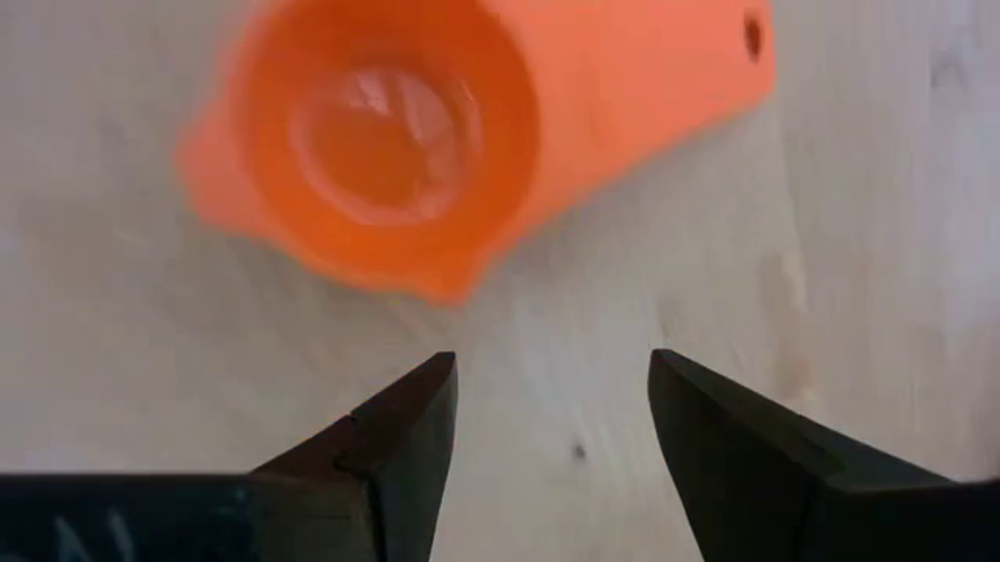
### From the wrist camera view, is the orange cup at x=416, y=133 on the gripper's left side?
Yep.

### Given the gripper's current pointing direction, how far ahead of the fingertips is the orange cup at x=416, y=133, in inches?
Approx. 1.1 inches.

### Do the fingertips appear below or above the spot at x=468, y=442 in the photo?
Above.

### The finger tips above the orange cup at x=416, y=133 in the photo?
Nope.

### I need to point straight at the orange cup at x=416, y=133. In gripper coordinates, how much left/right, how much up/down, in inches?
Left by 1.2 inches, then up by 1.9 inches.

